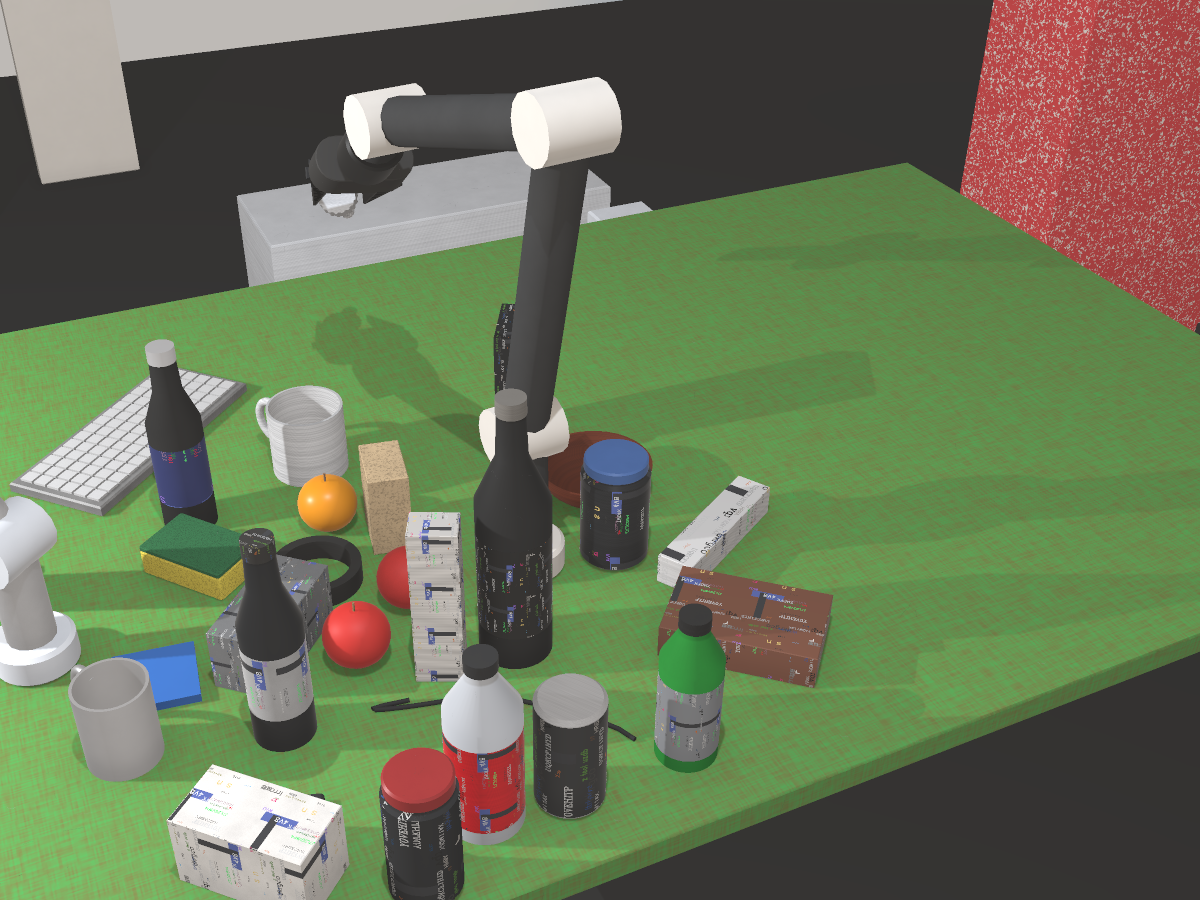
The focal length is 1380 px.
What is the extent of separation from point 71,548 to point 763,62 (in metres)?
4.506

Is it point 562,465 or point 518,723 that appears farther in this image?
point 562,465

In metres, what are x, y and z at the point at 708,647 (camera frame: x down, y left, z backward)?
(0.175, -0.096, -1.223)

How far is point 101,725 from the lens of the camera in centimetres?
122.6

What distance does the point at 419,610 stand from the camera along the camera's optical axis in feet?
4.360

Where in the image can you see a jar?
(422, 826)

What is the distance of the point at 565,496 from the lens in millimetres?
1587

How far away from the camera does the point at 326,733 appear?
1321mm

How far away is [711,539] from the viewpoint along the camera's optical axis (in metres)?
1.522

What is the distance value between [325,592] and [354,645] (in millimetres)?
94

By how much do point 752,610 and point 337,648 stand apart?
0.421 m

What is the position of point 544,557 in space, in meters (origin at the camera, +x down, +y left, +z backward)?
(0.104, 0.054, -1.339)

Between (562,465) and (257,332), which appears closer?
(562,465)

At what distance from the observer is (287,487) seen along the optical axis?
1652 millimetres

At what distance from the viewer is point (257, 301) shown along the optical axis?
6.691 feet

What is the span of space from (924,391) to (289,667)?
98.5cm

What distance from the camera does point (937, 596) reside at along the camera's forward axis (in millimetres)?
1506
